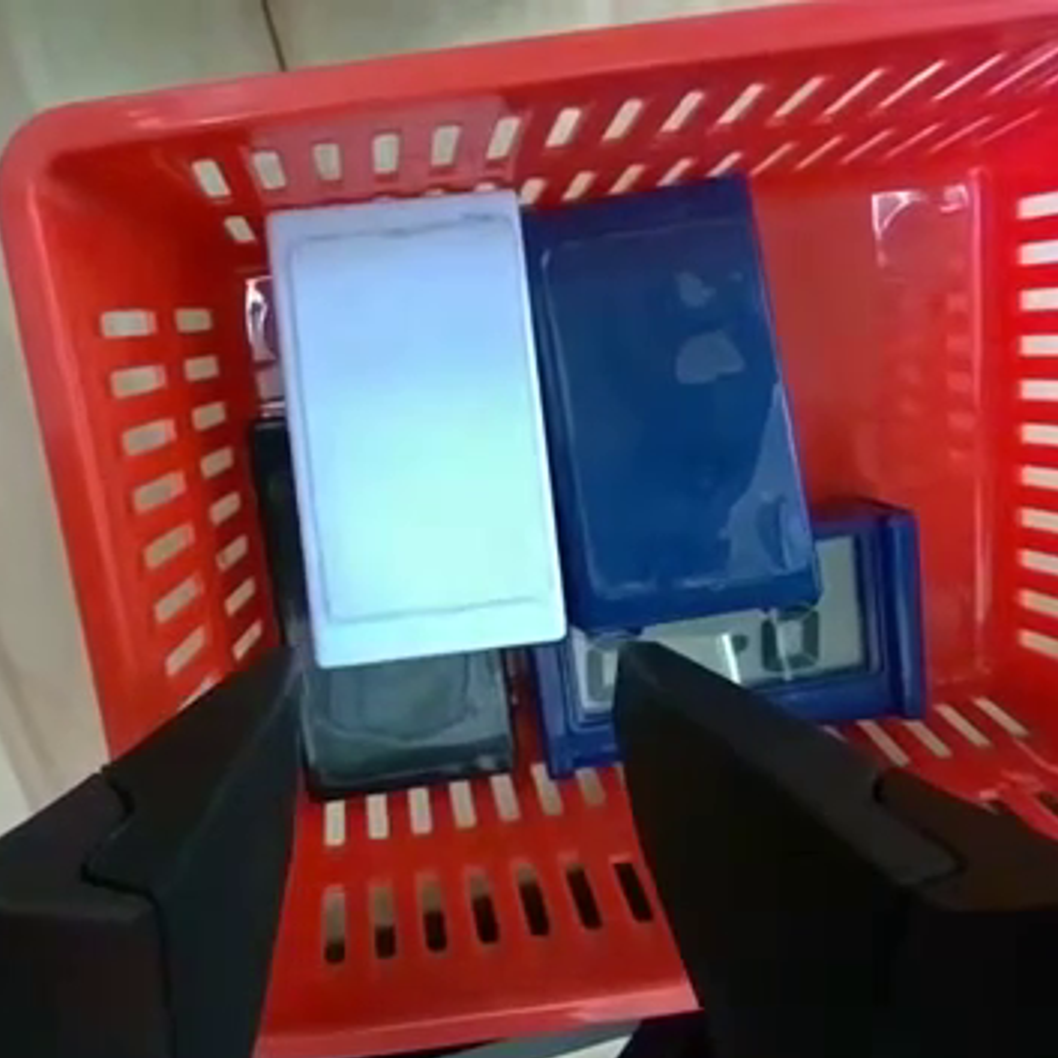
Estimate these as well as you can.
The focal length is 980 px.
<question>From the camera's view, which of the two is not the rightmost: the dark blue block at (669, 421) or the white eraser-like block at (415, 424)?</question>
<answer>the white eraser-like block</answer>
<question>On a slide of this picture viewed from its reverse side, which way from the white eraser-like block at (415, 424) is the dark blue block at (669, 421), right or left?</question>
<answer>left</answer>
